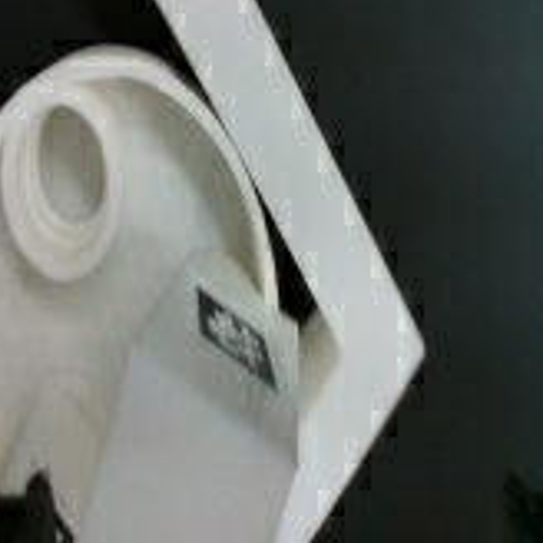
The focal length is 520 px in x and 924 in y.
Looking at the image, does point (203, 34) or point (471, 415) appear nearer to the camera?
point (203, 34)

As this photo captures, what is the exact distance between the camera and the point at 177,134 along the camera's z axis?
0.541ft

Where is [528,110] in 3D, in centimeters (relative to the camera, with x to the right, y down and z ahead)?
(9.5, -3.3, 19.8)

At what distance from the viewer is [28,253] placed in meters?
0.146

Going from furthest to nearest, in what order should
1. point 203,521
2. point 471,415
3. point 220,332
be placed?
point 471,415, point 220,332, point 203,521

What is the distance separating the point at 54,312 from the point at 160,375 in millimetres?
92

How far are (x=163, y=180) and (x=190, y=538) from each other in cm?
8.5

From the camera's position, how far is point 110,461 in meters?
0.095

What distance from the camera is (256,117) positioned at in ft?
0.494

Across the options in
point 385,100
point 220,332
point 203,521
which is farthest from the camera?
point 385,100

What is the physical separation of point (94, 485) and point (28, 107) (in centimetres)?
7.2

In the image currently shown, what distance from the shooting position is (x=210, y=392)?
9.9 centimetres

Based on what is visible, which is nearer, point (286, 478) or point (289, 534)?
point (286, 478)

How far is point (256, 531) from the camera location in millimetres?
102

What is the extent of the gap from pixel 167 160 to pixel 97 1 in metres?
0.036

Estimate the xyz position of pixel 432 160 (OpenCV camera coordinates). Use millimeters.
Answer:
(59, -23, 194)

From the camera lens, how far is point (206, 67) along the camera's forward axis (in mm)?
146

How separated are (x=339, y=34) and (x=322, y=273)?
50mm

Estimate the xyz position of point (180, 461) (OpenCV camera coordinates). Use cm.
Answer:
(-1.7, 2.0, 9.7)

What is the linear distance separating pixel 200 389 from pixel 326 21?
107 mm

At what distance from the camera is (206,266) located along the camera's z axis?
15.2cm

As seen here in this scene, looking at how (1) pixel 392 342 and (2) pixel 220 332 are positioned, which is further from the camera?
(1) pixel 392 342

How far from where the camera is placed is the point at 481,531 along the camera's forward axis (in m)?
0.224
